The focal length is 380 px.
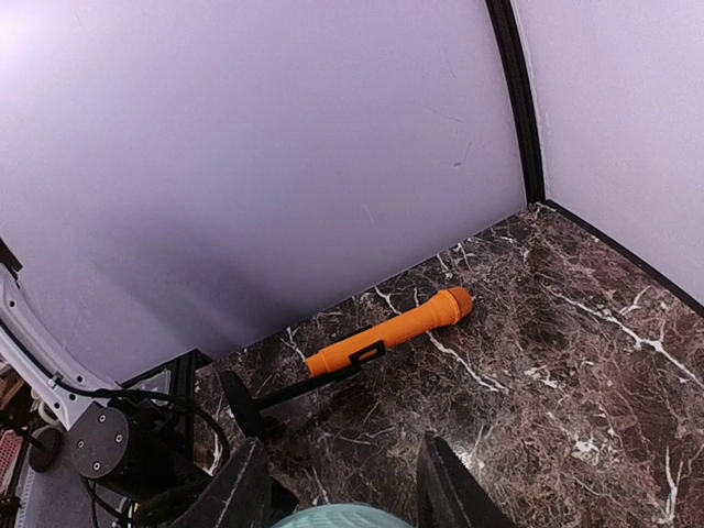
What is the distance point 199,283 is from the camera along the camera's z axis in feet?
1.979

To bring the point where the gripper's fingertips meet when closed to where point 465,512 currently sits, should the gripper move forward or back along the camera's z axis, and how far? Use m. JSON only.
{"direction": "back", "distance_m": 0.035}

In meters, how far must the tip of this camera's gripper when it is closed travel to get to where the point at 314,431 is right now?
0.391

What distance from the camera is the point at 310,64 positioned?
0.477 meters

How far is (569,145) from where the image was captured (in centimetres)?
51.9

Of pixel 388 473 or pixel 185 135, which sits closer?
pixel 388 473

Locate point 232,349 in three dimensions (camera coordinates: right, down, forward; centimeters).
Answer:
(-21.0, 16.2, 69.1)

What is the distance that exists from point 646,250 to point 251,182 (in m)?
0.609

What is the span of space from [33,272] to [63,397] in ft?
1.310

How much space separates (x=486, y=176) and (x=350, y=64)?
32.0 centimetres

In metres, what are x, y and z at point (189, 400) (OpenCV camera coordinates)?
(-0.252, 0.225, 0.562)

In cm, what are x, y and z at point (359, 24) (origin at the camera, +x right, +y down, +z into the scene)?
(2.5, -34.1, 46.1)

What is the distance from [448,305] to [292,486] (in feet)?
0.987

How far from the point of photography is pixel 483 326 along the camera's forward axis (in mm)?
477

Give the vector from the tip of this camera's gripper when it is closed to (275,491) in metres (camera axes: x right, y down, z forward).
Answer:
(-0.051, 0.121, 0.156)

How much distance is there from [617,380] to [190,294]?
639mm

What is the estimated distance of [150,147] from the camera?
47.5cm

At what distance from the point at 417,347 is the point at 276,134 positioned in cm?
35.8

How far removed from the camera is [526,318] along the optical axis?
457 mm

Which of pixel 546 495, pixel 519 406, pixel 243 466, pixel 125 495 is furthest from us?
pixel 519 406

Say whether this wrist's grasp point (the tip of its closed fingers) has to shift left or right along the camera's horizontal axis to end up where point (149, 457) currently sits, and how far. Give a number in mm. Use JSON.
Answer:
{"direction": "left", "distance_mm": 135}

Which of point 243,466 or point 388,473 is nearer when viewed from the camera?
point 243,466

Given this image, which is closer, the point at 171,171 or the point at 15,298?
the point at 15,298

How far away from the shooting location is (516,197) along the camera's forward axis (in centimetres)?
68.2

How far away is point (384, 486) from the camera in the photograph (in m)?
0.358

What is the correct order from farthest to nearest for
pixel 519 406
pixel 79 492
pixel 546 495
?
1. pixel 79 492
2. pixel 519 406
3. pixel 546 495

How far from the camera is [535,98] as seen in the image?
0.546 meters
